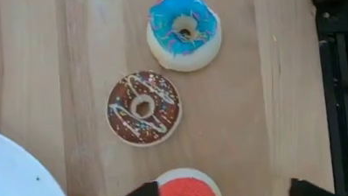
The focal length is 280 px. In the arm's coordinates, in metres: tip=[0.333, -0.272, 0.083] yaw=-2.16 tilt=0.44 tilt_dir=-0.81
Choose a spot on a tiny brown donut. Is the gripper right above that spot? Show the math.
Tiny brown donut: pixel (144, 109)
Going straight down, the gripper lands at: (201, 177)
Gap right in the image ~ -0.037 m
Gap up in the image ~ 0.044 m
Image right, in the arm's axes = (cos(yaw), sin(yaw)) = (cos(-2.16), sin(-2.16)) = (-0.556, -0.831)
Image up, in the arm's axes = (-sin(yaw), cos(yaw)) = (0.831, -0.556)
Move = gap right * image right + gap up * image up = -0.037 * (-0.556, -0.831) + 0.044 * (0.831, -0.556) = (0.057, 0.006) m
New position = tip + move = (0.333, -0.272) + (0.057, 0.006) = (0.390, -0.266) m
Length of the move = sqrt(0.057**2 + 0.006**2) = 0.057 m
Lined up (within 0.02 m)? 0.057 >= 0.02, so no
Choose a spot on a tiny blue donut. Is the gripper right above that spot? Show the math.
Tiny blue donut: pixel (184, 32)
Going straight down, the gripper lands at: (201, 177)
Gap right in the image ~ -0.010 m
Gap up in the image ~ 0.094 m
Image right, in the arm's axes = (cos(yaw), sin(yaw)) = (cos(-2.16), sin(-2.16)) = (-0.556, -0.831)
Image up, in the arm's axes = (-sin(yaw), cos(yaw)) = (0.831, -0.556)
Move = gap right * image right + gap up * image up = -0.010 * (-0.556, -0.831) + 0.094 * (0.831, -0.556) = (0.084, -0.044) m
New position = tip + move = (0.333, -0.272) + (0.084, -0.044) = (0.417, -0.316) m
Length of the move = sqrt(0.084**2 + (-0.044)**2) = 0.095 m
Lined up (within 0.02 m)? 0.095 >= 0.02, so no
